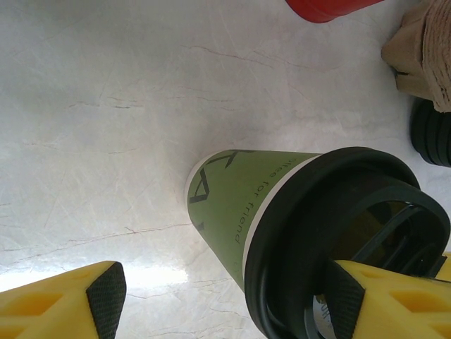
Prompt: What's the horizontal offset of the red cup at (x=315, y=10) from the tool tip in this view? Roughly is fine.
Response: Right by 7 cm.

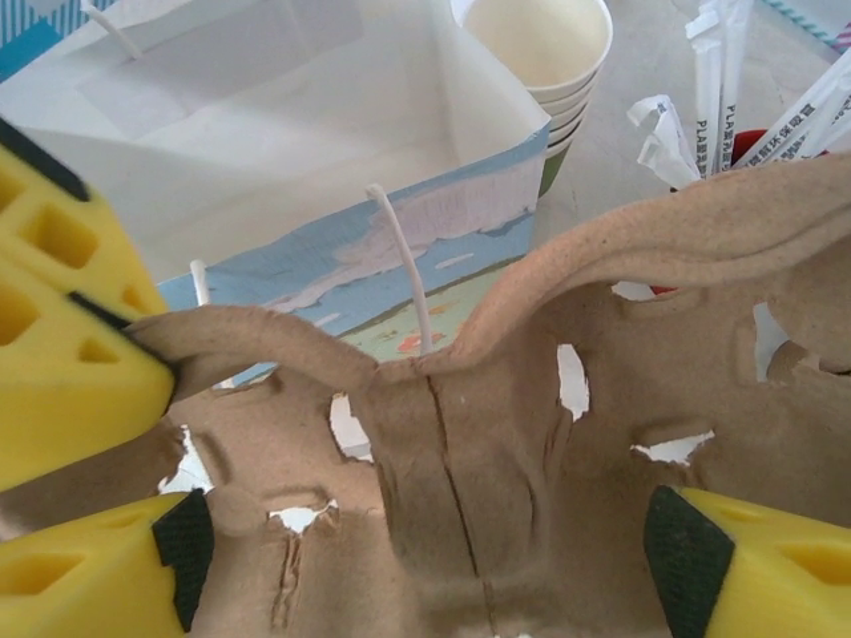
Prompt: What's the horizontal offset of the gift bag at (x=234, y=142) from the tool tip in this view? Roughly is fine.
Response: Left by 10 cm.

